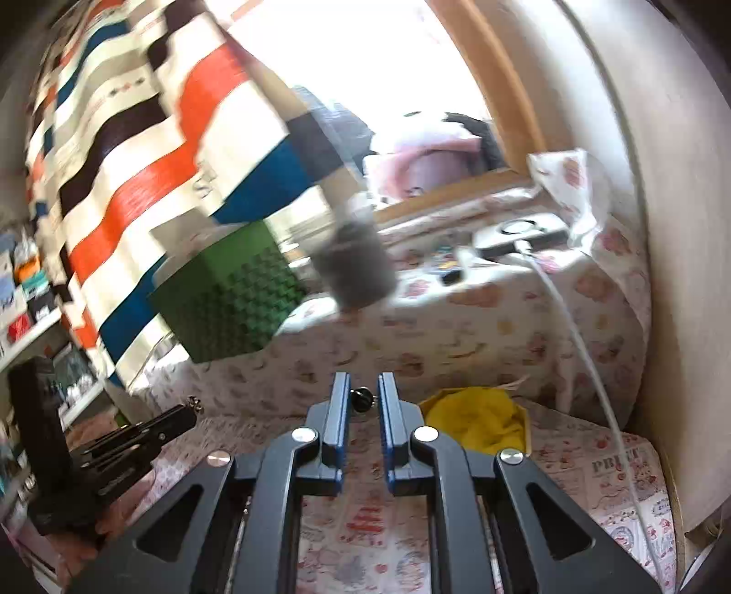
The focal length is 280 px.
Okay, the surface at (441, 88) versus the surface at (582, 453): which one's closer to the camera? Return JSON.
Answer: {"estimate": "surface at (582, 453)"}
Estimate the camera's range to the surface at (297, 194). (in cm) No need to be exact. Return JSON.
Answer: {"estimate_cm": 29}
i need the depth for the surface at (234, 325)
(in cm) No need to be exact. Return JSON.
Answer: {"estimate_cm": 30}
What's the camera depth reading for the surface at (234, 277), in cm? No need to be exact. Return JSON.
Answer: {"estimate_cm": 29}
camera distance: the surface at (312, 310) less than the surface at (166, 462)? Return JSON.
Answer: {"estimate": true}
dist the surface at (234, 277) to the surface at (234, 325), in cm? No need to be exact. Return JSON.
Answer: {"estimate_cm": 5}
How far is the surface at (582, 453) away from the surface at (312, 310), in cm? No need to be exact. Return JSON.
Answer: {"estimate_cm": 34}
